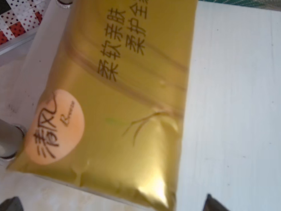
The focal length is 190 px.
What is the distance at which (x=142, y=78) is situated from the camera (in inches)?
3.72

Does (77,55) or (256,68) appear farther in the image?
(256,68)

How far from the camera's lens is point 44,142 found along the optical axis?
8.0 cm

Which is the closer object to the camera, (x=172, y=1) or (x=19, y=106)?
(x=172, y=1)

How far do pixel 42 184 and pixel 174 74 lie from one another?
0.190 meters

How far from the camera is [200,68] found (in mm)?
192

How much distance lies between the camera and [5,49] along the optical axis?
0.904ft

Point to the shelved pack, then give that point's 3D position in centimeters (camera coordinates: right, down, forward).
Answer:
(121, 85), at (-0.9, -0.9, 9.1)

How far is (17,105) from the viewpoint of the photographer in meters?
0.163

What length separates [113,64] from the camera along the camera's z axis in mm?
93

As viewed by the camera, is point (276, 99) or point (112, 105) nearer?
point (112, 105)

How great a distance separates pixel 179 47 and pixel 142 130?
0.162 feet

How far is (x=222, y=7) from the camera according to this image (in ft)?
0.711

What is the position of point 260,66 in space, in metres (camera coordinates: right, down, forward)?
(0.107, -0.034, 0.197)

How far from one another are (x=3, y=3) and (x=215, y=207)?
12.92 inches

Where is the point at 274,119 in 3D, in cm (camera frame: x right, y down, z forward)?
(10.8, 1.0, 18.1)

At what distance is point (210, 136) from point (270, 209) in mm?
60

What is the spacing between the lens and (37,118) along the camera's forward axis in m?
0.085
